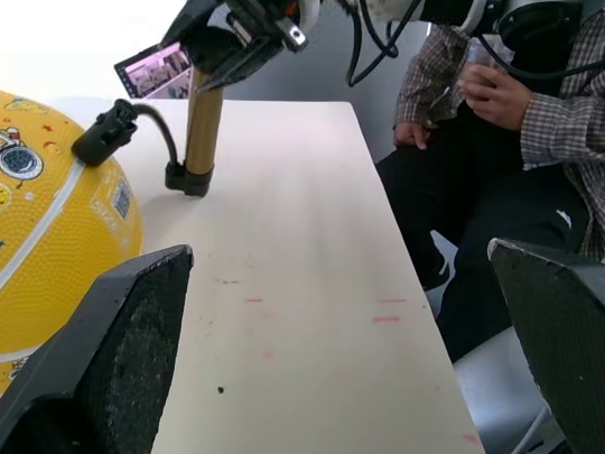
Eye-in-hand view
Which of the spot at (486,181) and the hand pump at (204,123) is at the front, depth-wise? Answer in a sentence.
Of the spot at (486,181) and the hand pump at (204,123), the camera is closer to the hand pump at (204,123).

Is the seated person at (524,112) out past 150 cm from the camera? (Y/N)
N.

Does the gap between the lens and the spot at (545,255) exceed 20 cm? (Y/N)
N.

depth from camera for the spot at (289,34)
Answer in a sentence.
The spot at (289,34) lies at roughly 30.0 cm from the camera.

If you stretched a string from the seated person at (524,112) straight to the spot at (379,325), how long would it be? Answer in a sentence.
distance from the seated person at (524,112) to the spot at (379,325) is roughly 58.1 cm

